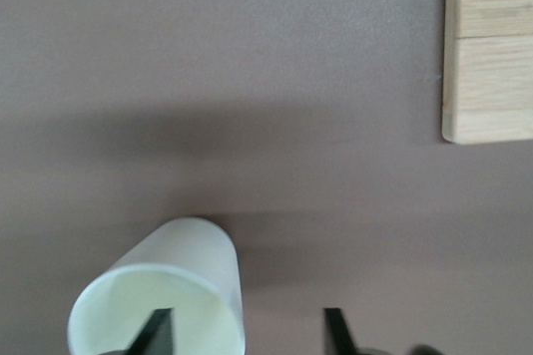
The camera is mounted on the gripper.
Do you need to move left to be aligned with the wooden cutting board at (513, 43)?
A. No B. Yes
A
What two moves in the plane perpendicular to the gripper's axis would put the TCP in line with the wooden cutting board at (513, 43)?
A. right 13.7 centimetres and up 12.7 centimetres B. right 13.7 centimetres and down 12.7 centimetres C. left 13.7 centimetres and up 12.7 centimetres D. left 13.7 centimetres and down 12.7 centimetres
A
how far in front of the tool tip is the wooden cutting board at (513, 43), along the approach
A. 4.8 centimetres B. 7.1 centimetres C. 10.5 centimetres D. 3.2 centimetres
A
